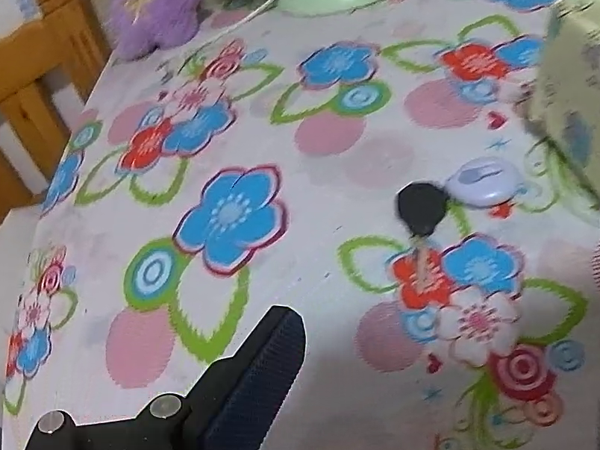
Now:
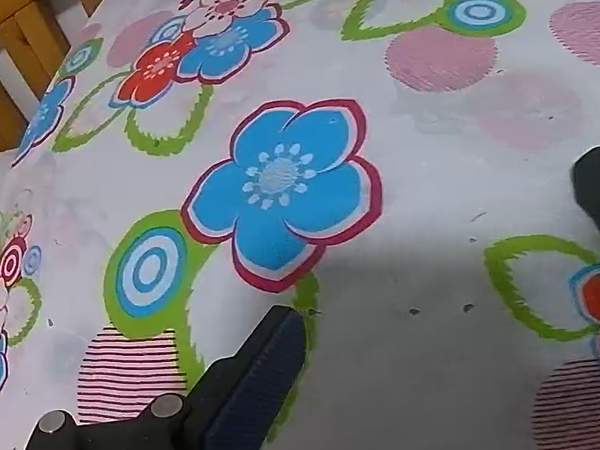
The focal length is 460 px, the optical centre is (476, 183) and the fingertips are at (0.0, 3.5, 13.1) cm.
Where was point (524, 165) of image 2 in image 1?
[369, 197]
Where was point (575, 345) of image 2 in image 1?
[384, 295]
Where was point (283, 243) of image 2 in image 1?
[232, 250]
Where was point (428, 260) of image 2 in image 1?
[308, 253]
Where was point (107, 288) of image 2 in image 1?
[125, 286]
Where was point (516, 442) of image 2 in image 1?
[347, 347]
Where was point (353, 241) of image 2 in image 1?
[270, 246]
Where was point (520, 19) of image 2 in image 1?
[386, 100]
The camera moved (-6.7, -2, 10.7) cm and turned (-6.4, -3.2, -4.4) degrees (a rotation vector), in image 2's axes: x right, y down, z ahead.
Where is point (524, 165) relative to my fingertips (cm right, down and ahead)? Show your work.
In image 1: (369, 197)
Lens distortion: small
With the camera's turn undone = (369, 197) rotated by (6.4, 3.2, 4.4) degrees = (397, 138)
Shift in x = 397 - 524 = -127 px
Pixels from centre = 397 - 476 = -79 px
Depth = (focal length * move right - pixels from centre * move ahead) / shift = (460 * (-6.7) - (-79) * 10.7) / (-127) = (-3082 - (-845.3)) / (-127) = -2236.7 / (-127) = 17.6 cm
Right of the camera = (x - centre x) * depth / focal length = (524 - 476) * 17.6 / 460 = 1.8 cm
Down from the camera = (y - centre y) * depth / focal length = (165 - 183) * 17.6 / 460 = -0.7 cm
Offset = (right, down, depth) - fingertips = (1.8, -0.7, 17.6) - (0.0, 3.5, 13.1) = (1.8, -4.2, 4.5) cm
Between the fingers? no
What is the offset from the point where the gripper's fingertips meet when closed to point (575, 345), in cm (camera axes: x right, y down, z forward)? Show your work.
In image 1: (384, 295)
Lens distortion: small
With the camera's turn undone = (384, 295) rotated by (6.4, 3.2, 4.4) degrees = (406, 235)
Shift in x = 406 - 575 = -169 px
Pixels from centre = 406 - 476 = -70 px
Depth = (focal length * move right - pixels from centre * move ahead) / shift = (460 * (-6.7) - (-70) * 10.7) / (-169) = (-3082 - (-749)) / (-169) = -2333 / (-169) = 13.8 cm
Right of the camera ~ 3.2 cm
Down from the camera ~ 5.2 cm
Offset = (right, down, depth) - fingertips = (3.2, 5.2, 13.8) - (0.0, 3.5, 13.1) = (3.2, 1.7, 0.7) cm
Between the fingers? maybe
